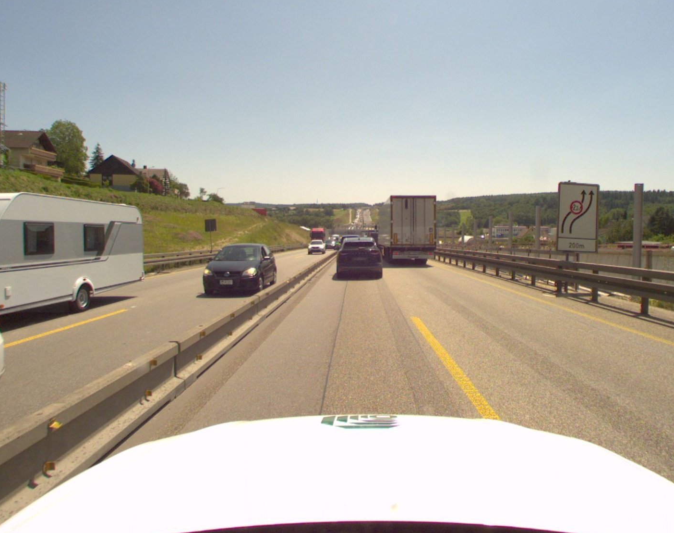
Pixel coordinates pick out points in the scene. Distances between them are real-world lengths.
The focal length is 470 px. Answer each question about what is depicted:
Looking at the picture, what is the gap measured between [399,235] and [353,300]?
1474 centimetres

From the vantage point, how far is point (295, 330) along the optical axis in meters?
7.93

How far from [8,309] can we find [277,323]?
4916 millimetres

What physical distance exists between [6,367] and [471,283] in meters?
13.7

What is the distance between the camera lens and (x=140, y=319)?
9.40 meters

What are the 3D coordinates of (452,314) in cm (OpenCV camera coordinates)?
(241, 96, 956)

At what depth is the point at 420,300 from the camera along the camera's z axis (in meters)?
11.5

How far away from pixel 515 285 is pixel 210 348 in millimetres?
11675

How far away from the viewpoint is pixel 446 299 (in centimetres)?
1175

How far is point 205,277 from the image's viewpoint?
66.9ft

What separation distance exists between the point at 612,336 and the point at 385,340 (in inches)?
138

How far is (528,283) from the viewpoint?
50.4 ft

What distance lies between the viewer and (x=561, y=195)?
13.2 m

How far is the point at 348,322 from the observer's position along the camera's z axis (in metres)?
8.67

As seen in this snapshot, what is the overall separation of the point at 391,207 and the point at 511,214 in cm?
1119

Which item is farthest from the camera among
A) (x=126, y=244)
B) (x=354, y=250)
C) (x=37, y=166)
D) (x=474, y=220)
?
(x=37, y=166)

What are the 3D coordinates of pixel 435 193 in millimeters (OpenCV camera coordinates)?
(5579, -4029, 25642)

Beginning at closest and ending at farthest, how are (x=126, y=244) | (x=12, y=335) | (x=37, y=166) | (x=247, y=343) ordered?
1. (x=12, y=335)
2. (x=247, y=343)
3. (x=126, y=244)
4. (x=37, y=166)

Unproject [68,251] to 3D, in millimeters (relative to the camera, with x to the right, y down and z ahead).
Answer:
(-6019, -351, 10712)

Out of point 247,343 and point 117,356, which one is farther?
point 247,343

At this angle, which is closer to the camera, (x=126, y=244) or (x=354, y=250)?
(x=126, y=244)

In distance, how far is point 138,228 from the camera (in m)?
13.4
